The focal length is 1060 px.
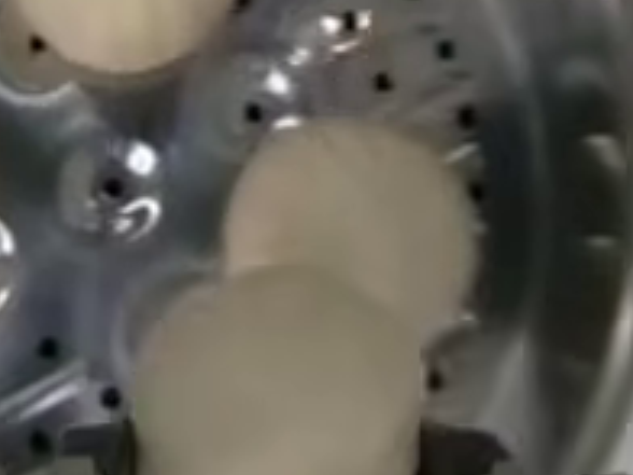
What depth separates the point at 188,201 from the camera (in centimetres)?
33.1

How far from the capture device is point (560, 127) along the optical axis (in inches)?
12.60

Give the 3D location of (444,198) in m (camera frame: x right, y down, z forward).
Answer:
(0.036, -0.011, 0.306)

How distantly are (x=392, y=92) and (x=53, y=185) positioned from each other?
0.371 ft

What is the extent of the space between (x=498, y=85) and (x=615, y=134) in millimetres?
62

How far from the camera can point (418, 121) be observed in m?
0.346

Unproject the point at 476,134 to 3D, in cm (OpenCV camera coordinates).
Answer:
(5.1, -3.4, 34.6)

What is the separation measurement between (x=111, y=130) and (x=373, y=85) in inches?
3.39

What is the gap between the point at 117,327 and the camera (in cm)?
32.4

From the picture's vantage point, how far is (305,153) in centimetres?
30.5

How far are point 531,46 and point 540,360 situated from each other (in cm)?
9.6

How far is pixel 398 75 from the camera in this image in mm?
347

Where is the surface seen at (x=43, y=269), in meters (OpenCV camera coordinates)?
(-0.084, 0.010, 0.320)

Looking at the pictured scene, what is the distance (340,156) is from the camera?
0.303 metres

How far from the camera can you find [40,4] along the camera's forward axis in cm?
30.3

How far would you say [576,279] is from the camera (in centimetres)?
30.6

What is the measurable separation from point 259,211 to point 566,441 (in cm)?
10.2
